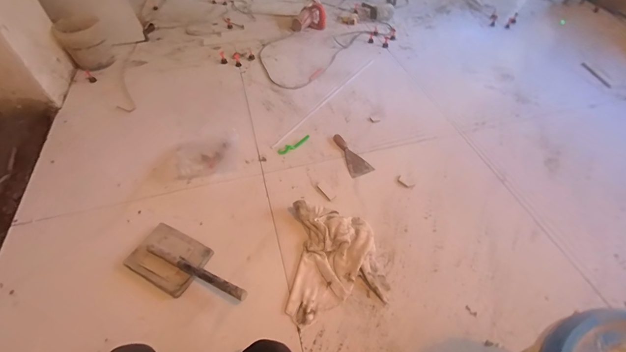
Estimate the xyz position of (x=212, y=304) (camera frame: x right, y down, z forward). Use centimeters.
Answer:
(-25.7, 32.5, 77.4)

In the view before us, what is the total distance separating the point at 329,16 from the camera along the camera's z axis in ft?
5.777

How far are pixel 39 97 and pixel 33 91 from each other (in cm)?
2.7

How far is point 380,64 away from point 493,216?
2.925ft

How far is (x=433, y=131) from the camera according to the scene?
1.152m

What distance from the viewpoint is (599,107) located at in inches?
46.93

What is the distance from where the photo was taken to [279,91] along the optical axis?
1364mm

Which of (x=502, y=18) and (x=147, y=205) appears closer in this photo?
(x=147, y=205)

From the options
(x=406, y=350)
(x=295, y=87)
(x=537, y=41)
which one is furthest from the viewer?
(x=537, y=41)

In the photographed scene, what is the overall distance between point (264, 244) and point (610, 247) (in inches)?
38.57

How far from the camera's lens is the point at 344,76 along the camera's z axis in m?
1.404

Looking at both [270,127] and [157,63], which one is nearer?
[270,127]

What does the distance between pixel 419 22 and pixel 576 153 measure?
1.046m

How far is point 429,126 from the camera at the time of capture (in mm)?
1175

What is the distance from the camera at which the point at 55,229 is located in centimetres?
91.5

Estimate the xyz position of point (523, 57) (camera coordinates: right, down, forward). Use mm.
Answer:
(1018, -574, 1472)

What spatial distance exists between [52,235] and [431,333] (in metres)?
1.087

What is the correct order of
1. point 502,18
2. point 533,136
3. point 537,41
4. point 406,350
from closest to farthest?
point 406,350 < point 533,136 < point 537,41 < point 502,18

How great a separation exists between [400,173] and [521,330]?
1.743 ft

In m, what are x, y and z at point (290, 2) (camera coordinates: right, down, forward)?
(-0.143, -1.105, 1.944)

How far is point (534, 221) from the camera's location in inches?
35.65

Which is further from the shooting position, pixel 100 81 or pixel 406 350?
pixel 100 81

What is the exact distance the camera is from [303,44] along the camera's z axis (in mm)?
1609
